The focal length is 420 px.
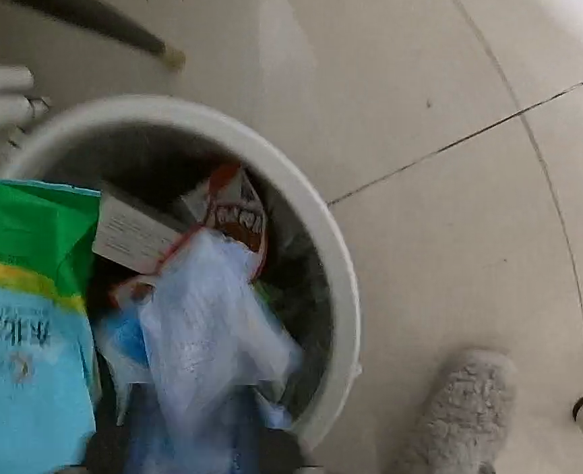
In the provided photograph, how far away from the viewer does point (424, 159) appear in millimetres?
421

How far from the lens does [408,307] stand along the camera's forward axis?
0.44 m

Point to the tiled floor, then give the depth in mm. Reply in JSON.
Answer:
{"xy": [464, 55], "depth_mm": 396}

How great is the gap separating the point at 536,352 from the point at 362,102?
34.6 cm

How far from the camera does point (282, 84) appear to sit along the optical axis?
0.43m

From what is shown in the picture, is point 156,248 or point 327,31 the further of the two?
point 327,31

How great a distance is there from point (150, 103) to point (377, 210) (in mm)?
297

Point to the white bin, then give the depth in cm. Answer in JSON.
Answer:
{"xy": [334, 266], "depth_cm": 18.3}

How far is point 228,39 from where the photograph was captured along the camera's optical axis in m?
0.43

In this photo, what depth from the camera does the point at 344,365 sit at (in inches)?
7.47

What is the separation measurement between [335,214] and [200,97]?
0.20m

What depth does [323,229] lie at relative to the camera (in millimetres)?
180

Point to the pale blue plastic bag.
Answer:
(213, 332)

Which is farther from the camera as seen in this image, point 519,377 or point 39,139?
point 519,377

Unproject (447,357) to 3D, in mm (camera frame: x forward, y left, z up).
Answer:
(442, -185, -129)

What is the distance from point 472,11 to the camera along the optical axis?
0.39 m

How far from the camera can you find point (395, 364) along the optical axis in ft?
1.48

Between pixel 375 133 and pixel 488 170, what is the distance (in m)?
0.13

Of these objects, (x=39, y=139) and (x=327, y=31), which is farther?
(x=327, y=31)

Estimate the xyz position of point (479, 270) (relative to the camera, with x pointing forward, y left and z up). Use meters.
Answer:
(0.425, -0.210, -0.030)
